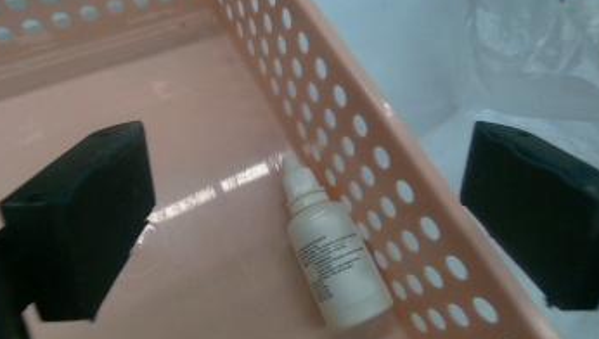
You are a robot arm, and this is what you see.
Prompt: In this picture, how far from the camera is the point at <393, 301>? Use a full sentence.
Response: The distance from the camera to the point at <393, 301> is 0.174 metres.

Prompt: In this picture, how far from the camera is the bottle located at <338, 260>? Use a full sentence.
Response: The distance from the camera to the bottle located at <338, 260> is 0.157 metres.

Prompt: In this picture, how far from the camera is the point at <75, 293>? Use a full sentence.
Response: The distance from the camera to the point at <75, 293> is 0.065 metres.

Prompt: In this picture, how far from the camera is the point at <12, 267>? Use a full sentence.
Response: The distance from the camera to the point at <12, 267> is 0.062 metres.

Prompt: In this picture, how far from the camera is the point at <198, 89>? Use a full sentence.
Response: The distance from the camera to the point at <198, 89> is 0.220 metres.

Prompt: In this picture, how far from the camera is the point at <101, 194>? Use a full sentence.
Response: The distance from the camera to the point at <101, 194> is 0.073 metres.

